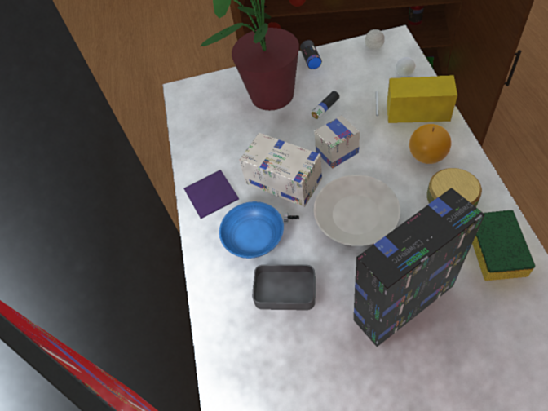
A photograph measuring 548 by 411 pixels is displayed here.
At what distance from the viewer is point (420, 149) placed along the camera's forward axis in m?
0.862

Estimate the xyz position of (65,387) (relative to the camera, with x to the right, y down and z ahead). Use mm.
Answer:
(-95, 83, 220)

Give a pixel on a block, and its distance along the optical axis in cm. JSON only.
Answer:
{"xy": [421, 99], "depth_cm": 91.0}

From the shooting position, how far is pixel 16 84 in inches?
26.67

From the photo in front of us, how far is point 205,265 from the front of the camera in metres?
0.838

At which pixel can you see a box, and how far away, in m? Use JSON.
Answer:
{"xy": [413, 265], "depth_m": 0.566}

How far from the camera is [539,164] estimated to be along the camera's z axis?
1862mm

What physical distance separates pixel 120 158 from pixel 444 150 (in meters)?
0.708

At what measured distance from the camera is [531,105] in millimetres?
2027

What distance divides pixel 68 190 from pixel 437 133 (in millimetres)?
628

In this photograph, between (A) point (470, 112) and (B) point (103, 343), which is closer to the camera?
(B) point (103, 343)

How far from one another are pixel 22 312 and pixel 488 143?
183.7 centimetres

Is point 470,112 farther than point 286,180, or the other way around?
point 470,112

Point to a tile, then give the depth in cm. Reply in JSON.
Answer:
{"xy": [210, 194], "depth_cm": 91.6}

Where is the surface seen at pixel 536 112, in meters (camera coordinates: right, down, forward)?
(1.071, -0.377, 2.002)

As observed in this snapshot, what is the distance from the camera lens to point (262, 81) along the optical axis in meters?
0.939

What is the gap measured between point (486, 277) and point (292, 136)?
444 mm

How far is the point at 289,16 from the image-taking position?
7.101ft

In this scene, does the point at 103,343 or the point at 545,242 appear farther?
the point at 545,242

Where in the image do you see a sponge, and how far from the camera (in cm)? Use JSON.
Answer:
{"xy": [502, 247], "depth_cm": 75.5}

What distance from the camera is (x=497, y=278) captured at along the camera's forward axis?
2.484ft
